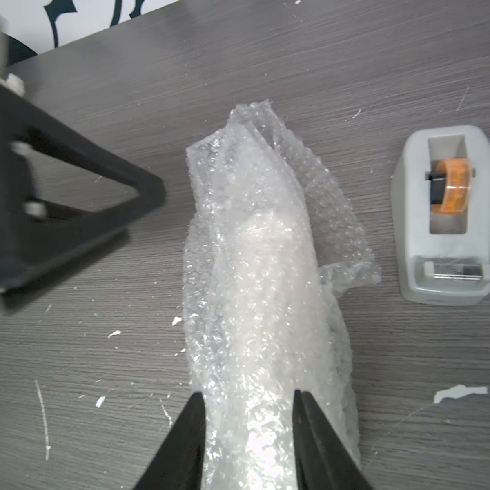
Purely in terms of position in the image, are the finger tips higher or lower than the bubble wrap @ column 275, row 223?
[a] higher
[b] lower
b

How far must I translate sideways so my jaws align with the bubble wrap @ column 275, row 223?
1.1 centimeters right

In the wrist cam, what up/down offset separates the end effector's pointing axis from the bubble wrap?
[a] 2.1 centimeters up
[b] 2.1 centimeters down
a

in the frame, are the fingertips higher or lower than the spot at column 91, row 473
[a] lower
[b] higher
b

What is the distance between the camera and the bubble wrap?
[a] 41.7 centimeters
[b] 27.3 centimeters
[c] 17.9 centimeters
c

